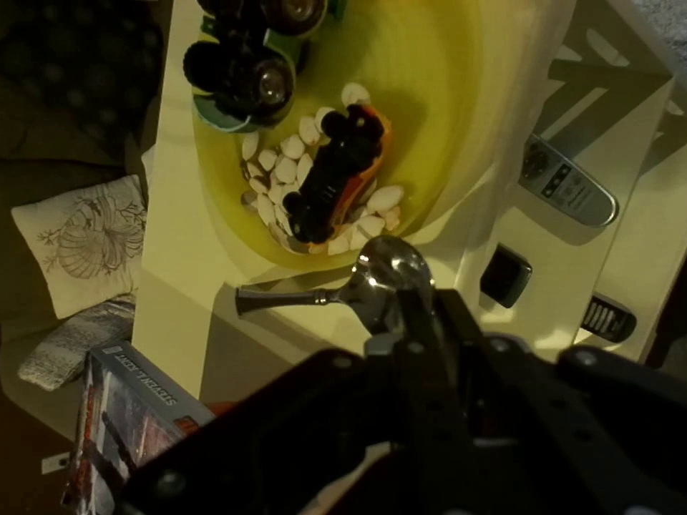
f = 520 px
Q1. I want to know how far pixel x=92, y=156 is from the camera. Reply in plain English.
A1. The camera is separated from pixel x=92, y=156 by 1.817 m.

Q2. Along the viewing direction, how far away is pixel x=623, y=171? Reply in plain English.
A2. In this image, the depth of pixel x=623, y=171 is roughly 0.494 m.

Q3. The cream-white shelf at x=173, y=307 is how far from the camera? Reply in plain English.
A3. The cream-white shelf at x=173, y=307 lies at roughly 0.383 m from the camera.

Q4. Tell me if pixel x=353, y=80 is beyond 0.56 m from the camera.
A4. Nope.

